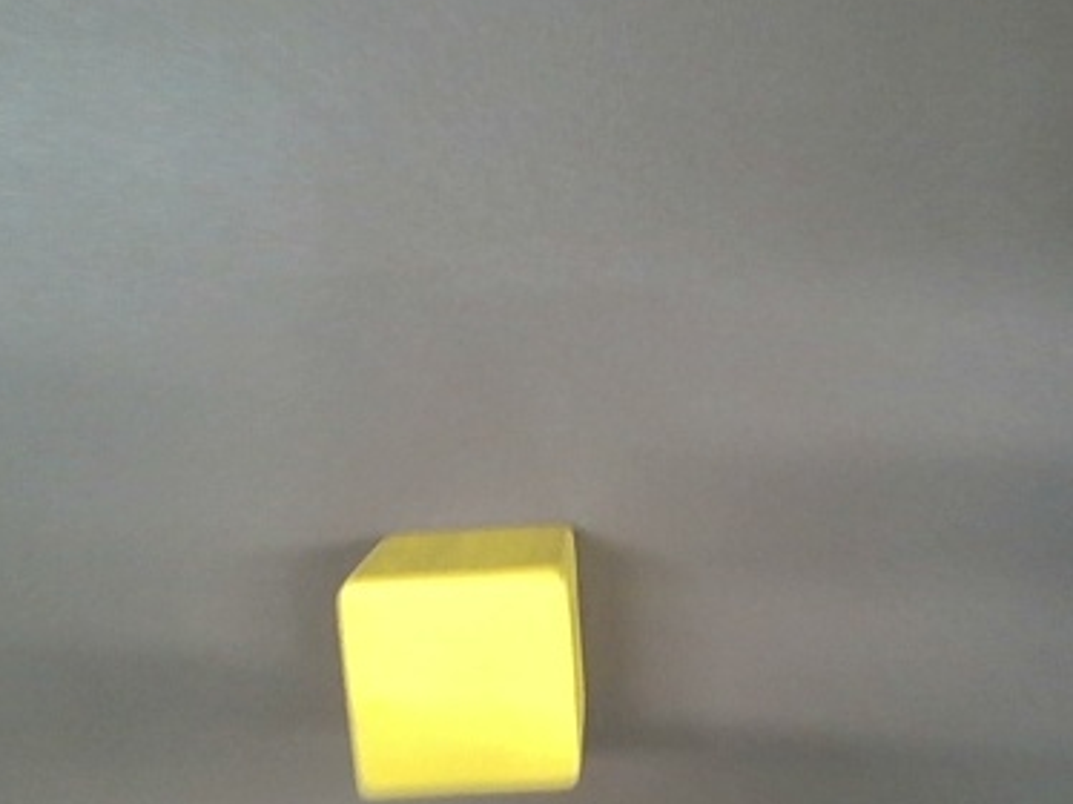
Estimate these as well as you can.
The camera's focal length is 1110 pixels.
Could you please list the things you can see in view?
A yellow block on a grey surface
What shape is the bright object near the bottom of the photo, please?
It is shaped like a cube with slightly rounded edges.
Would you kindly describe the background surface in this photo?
A plain, smooth grey surface
Planning a pinch grasp: is the block located at 466,661 narrower than the 0.9 in finger gap?
no
